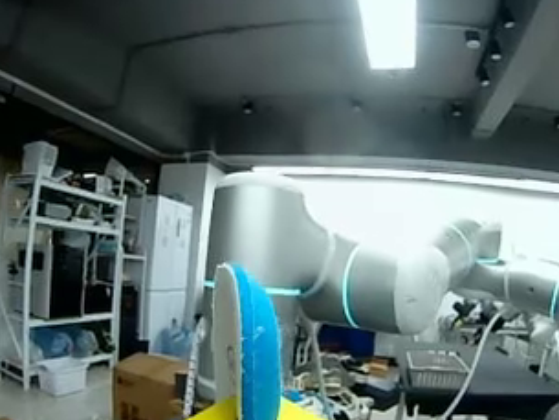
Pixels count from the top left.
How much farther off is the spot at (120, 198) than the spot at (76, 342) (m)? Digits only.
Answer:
0.68
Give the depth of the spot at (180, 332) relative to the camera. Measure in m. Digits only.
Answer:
3.89
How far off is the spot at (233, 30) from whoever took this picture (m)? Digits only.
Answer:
3.41
